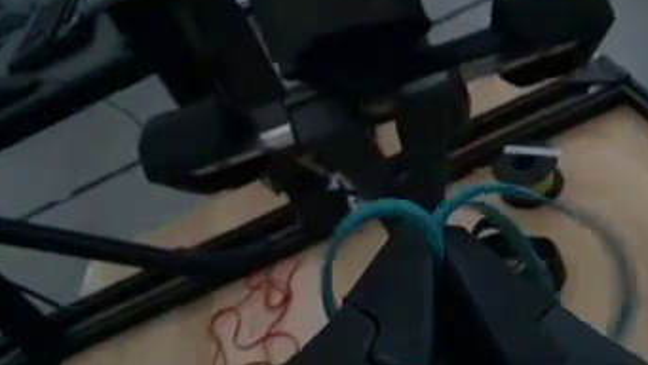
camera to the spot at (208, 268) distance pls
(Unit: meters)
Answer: roughly 0.718 m
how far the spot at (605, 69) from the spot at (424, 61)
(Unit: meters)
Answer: roughly 0.557 m
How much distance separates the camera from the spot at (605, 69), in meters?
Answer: roughly 0.703 m
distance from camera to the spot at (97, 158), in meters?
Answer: roughly 3.098 m
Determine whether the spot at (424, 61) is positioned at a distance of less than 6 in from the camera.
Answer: no
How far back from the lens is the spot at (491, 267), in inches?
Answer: roughly 3.4 in
